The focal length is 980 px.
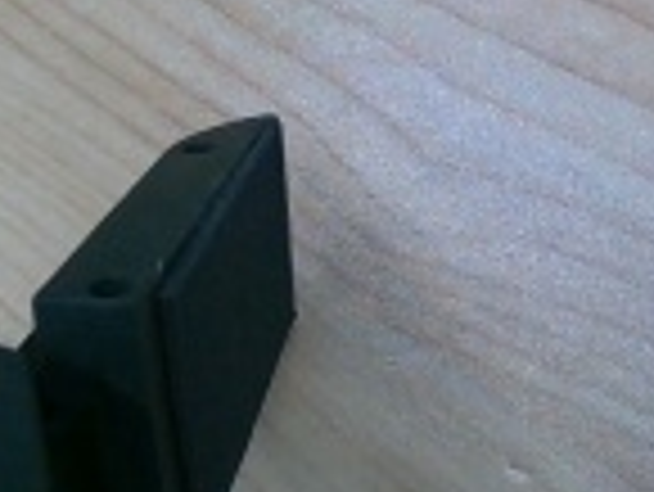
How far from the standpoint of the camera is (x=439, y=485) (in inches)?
3.92

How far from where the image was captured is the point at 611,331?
4.04 inches

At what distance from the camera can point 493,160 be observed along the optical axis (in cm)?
11.3

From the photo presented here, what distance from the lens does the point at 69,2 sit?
13.2cm

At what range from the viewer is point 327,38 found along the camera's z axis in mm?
124

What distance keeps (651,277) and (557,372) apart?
15mm

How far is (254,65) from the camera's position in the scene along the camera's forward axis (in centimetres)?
12.4

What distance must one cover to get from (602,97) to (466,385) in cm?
3.9

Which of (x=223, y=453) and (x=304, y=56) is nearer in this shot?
(x=223, y=453)

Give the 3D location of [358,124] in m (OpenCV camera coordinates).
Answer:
(0.004, -0.015, 0.118)

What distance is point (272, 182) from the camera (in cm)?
8.9

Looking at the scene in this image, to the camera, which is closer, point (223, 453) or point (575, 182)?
point (223, 453)

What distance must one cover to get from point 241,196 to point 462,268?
3.5cm

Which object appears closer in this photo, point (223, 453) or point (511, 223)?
point (223, 453)

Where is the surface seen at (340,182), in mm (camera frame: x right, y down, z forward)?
(2, -7, 115)

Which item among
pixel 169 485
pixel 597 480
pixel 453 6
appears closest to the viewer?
pixel 169 485

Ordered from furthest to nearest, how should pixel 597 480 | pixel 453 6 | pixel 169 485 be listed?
1. pixel 453 6
2. pixel 597 480
3. pixel 169 485

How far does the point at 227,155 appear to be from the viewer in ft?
0.281

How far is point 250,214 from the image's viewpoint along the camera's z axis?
84 millimetres

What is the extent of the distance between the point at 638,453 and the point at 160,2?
0.266 ft

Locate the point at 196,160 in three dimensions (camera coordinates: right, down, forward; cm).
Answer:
(-1.1, -0.7, 8.6)
